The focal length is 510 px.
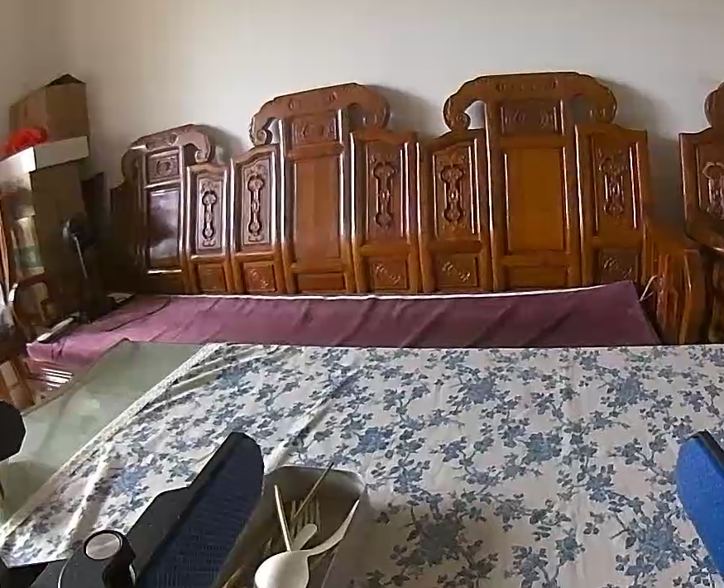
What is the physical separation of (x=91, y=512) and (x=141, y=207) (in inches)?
65.24

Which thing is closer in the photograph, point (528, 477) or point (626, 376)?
point (528, 477)

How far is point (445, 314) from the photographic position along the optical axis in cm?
135.7

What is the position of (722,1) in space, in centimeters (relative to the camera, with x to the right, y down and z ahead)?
(104.4, -92.6, 107.5)

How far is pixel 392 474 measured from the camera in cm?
61.4

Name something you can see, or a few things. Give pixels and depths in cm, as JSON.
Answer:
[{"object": "white plastic spoon", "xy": [285, 573], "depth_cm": 42.7}]

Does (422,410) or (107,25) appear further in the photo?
(107,25)

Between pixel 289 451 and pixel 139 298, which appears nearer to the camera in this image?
pixel 289 451

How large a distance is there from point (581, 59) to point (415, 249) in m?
0.789

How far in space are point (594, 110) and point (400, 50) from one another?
2.131ft

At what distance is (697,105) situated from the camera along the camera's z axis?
1.222 m

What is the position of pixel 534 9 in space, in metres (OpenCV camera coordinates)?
(0.487, -0.884, 1.326)

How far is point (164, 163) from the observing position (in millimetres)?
1933

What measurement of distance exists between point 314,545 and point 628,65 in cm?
149.4

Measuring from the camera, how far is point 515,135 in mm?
1418

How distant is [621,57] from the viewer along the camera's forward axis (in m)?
1.273

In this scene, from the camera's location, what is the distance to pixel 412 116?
1577 millimetres

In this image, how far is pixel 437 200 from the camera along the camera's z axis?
1.537m
